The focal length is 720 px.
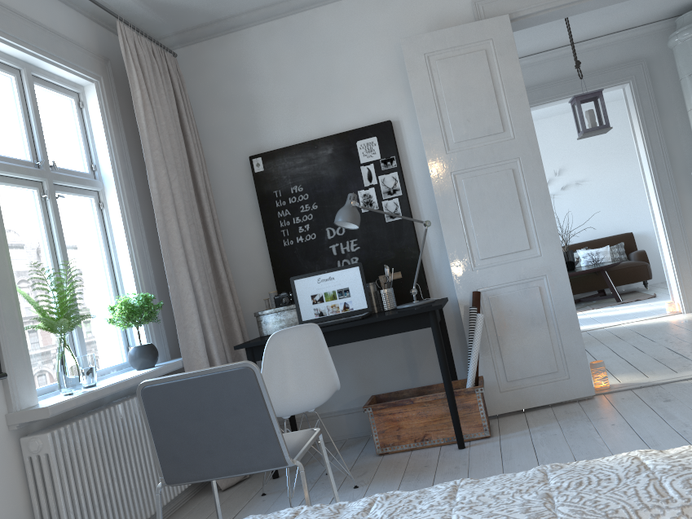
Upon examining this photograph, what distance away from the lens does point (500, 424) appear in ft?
13.5

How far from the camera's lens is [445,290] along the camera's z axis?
4516 mm

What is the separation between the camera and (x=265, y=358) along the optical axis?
3343 mm

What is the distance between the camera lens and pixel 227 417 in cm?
230

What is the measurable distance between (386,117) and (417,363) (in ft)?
5.13

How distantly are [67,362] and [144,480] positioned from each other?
719 millimetres

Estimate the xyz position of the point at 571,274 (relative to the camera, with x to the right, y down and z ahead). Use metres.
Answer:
(2.87, 0.20, 9.28)

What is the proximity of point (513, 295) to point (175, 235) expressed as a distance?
6.57 feet

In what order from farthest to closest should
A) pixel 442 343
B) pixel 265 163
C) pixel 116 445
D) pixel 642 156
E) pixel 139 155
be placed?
pixel 642 156, pixel 265 163, pixel 139 155, pixel 442 343, pixel 116 445

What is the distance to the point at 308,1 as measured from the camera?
4.59 meters

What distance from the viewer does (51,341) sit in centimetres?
329

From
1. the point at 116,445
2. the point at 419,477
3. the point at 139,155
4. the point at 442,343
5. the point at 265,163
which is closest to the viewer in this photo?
the point at 116,445

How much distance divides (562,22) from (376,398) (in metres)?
3.98

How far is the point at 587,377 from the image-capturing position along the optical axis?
4.29 meters

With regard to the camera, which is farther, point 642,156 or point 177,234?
point 642,156

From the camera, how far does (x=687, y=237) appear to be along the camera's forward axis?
7.04 metres

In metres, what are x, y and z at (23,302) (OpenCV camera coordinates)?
(-1.42, 0.19, 3.15)

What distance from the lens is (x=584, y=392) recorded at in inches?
169

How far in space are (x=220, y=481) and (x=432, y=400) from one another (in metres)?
1.23

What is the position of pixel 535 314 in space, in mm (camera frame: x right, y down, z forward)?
(1124, 323, 4313)

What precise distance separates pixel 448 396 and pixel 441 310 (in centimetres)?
66

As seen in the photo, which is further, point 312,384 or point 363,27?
point 363,27

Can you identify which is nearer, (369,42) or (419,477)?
(419,477)
